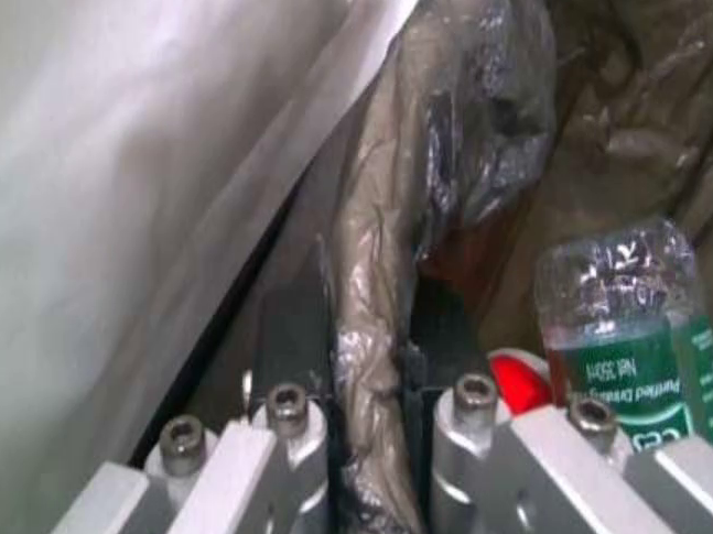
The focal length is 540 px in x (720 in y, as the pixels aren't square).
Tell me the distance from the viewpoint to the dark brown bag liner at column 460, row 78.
12.9 cm
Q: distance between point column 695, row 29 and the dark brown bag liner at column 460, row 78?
9.3 cm
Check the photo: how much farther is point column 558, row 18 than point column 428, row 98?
4.6 cm
